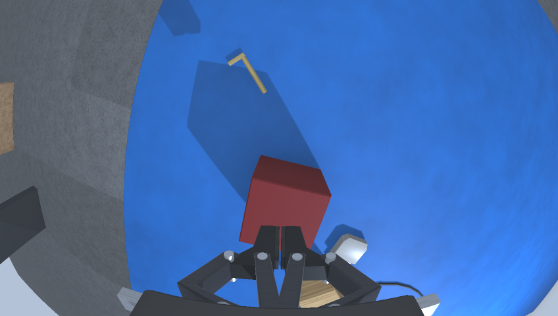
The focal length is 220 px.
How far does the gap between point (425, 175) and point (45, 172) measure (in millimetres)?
1967

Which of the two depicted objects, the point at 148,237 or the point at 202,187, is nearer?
the point at 202,187

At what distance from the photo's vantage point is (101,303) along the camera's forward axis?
1348mm

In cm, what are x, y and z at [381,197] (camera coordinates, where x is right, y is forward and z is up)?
(10.4, 20.6, -4.0)

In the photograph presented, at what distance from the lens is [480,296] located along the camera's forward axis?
27.3 centimetres

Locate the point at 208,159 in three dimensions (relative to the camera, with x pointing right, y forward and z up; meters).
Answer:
(-0.066, 0.200, -0.002)

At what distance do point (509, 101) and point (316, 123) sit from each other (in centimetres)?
26.5

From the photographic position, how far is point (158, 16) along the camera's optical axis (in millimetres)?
161

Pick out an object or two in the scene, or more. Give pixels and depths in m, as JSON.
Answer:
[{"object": "plug", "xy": [350, 248], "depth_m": 0.212}, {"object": "cube", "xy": [285, 199], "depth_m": 0.147}, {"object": "hex key", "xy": [250, 70], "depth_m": 0.172}]

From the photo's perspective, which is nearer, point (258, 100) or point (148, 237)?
point (258, 100)

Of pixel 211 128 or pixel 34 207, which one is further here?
pixel 34 207

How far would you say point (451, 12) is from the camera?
0.478 ft

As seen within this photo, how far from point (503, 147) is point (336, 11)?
0.27m

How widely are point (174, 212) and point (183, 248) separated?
0.164 feet

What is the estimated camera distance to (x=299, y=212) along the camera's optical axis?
150 millimetres

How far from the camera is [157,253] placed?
0.24 meters

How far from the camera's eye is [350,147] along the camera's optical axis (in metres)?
0.19

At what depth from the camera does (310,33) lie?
165mm
